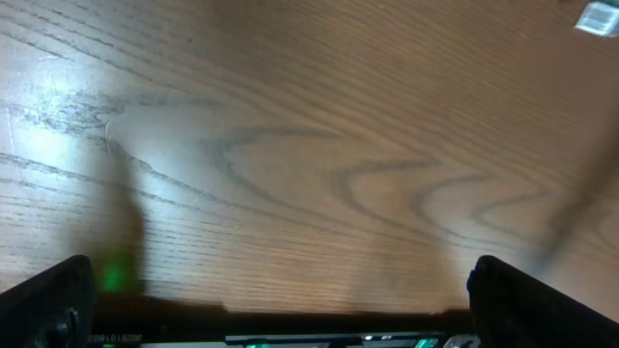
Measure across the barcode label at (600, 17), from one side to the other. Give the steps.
True size ≈ 2.0 cm
Edges: (596, 33), (605, 5)
Apparent size = sqrt((605 - 596)^2 + (33 - 5)^2) = 29 px
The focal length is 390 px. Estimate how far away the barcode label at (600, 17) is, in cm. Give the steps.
Depth = focal length * true size / apparent size = 390 * 2.0 / 29 = 26.9 cm
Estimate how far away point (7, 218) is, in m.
0.248
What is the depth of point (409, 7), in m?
0.274
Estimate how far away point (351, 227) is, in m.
0.364
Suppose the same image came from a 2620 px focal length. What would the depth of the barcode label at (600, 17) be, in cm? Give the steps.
Depth = focal length * true size / apparent size = 2620 * 2.0 / 29 = 180.7 cm
